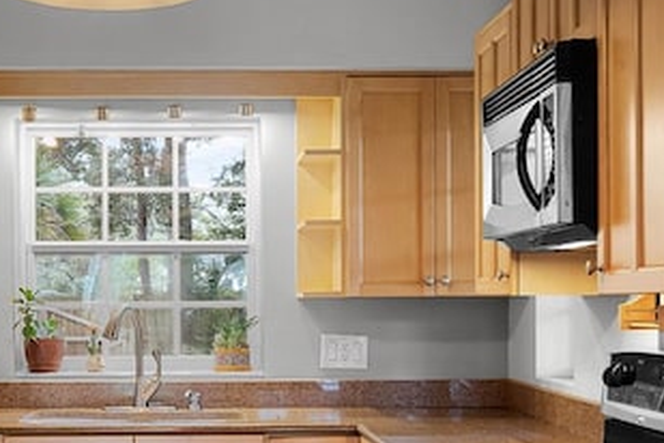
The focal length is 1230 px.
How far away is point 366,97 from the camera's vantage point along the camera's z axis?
4307 mm

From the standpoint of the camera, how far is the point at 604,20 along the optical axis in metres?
2.57

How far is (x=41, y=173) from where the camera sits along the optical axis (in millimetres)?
4628

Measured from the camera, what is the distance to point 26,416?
4.26 m

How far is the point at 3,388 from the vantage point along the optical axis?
4487 millimetres

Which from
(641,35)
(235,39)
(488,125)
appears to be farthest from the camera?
(235,39)

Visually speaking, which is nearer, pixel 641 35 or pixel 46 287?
pixel 641 35

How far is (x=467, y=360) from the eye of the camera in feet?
15.3

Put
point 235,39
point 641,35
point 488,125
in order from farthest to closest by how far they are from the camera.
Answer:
point 235,39, point 488,125, point 641,35

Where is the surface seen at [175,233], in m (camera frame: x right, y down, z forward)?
(-0.60, 0.04, 4.70)

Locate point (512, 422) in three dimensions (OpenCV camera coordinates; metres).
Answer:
(0.60, 0.67, 4.13)

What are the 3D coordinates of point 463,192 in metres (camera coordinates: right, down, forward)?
(0.45, -0.10, 4.32)

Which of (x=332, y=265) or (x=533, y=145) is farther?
(x=332, y=265)

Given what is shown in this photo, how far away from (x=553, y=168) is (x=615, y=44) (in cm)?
30

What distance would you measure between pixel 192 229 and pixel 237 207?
0.63ft

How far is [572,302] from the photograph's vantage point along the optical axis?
394 cm

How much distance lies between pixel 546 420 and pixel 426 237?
74 cm

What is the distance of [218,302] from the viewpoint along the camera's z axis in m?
4.69

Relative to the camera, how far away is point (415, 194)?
431cm

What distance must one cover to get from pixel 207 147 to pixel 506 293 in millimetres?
1654

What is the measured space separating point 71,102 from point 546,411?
205cm

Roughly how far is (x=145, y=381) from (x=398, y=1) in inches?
63.9

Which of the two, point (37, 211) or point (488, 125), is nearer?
point (488, 125)
